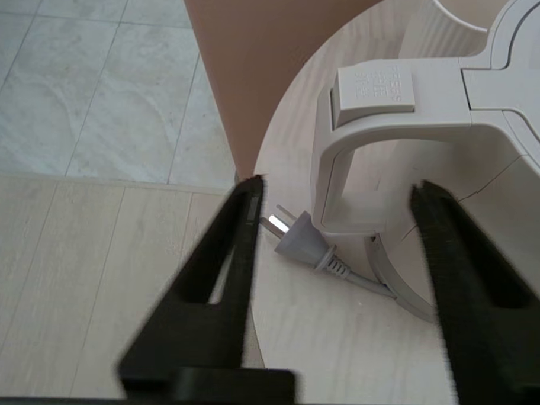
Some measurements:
- Now find how far the point at (x=213, y=179) is from the point at (x=248, y=14). Give it in cm. Round it.
- 70 cm
- Now find how far the point at (x=113, y=291) is from the point at (x=241, y=171). Give it in cm. Round it.
- 48 cm
- Now find how far the point at (x=530, y=72) is from the point at (x=54, y=296). Give it in cm. Round it.
- 122 cm
